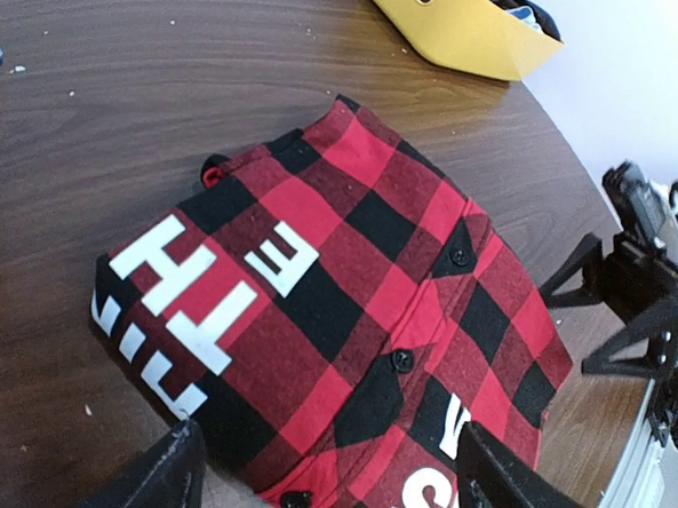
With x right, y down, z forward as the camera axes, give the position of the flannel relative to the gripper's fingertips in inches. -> (0.0, -1.0, 3.3)
